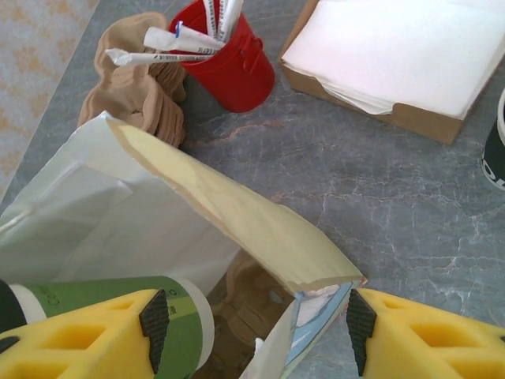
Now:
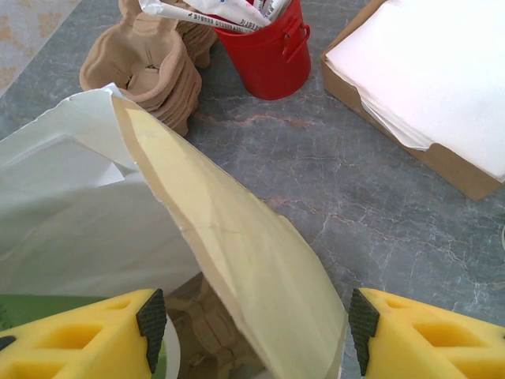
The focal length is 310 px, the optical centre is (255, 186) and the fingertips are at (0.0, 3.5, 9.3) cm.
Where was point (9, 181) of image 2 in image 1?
[44, 213]
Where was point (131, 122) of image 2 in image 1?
[125, 135]
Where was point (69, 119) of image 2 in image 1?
[79, 149]
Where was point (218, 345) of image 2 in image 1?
[255, 337]
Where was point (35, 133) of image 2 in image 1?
[55, 166]
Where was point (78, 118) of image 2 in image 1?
[85, 146]
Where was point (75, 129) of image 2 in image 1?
[85, 157]
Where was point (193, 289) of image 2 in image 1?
[221, 291]
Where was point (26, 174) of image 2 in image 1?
[55, 204]
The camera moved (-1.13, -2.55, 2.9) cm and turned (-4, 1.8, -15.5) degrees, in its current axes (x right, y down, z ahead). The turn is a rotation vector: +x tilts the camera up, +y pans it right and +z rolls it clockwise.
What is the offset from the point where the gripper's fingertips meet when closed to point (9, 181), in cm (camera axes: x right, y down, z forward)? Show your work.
In image 1: (44, 213)
Lens distortion: small
Without the rotation = (44, 213) rotated by (4, -1.8, 15.5) degrees = (32, 132)
Parallax in y = 132 - 181 = -49 px
Pixels from centre = 132 - 186 = -54 px
Depth = (focal length * move down - pixels from centre * move ahead) / parallax = (310 * (-2.55) - (-54) * 2.9) / (-49) = (-790.5 - (-156.6)) / (-49) = -633.9 / (-49) = 12.9 cm
Right of the camera ≈ -10.4 cm
Down from the camera ≈ -0.2 cm
From the fingertips = (right, down, depth) - fingertips = (-10.4, -0.2, 12.9) - (0.0, 3.5, 9.3) = (-10.4, -3.7, 3.6) cm
Is that point where the fingertips would close? no
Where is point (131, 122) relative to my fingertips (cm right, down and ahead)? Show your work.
In image 1: (125, 135)
Lens distortion: small
Without the rotation = (125, 135) rotated by (4, -1.8, 15.5) degrees = (133, 76)
Parallax in y = 76 - 122 = -46 px
Pixels from centre = 76 - 186 = -110 px
Depth = (focal length * move down - pixels from centre * move ahead) / parallax = (310 * (-2.55) - (-110) * 2.9) / (-46) = (-790.5 - (-319)) / (-46) = -471.5 / (-46) = 10.2 cm
Right of the camera = (x - centre x) * depth / focal length = (131 - 255) * 10.2 / 310 = -4.1 cm
Down from the camera = (y - centre y) * depth / focal length = (122 - 186) * 10.2 / 310 = -2.1 cm
From the fingertips = (right, down, depth) - fingertips = (-4.1, -2.1, 10.2) - (0.0, 3.5, 9.3) = (-4.1, -5.6, 0.9) cm
Is that point where the fingertips would close? no
